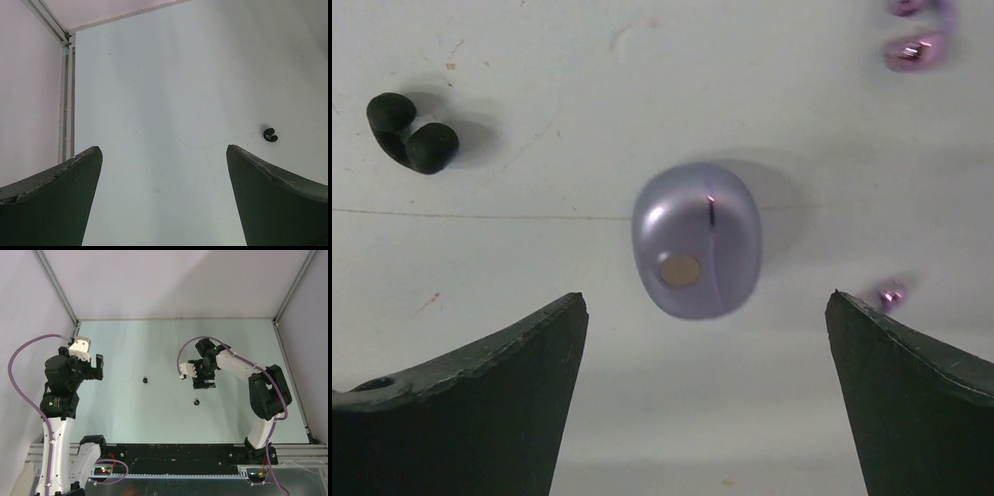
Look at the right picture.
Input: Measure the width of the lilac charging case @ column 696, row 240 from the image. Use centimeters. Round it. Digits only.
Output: 5
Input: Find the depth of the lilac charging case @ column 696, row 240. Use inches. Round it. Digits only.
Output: 6
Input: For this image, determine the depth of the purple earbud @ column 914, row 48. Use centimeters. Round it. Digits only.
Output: 14
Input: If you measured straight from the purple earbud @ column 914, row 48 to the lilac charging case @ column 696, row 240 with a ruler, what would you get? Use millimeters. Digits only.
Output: 96
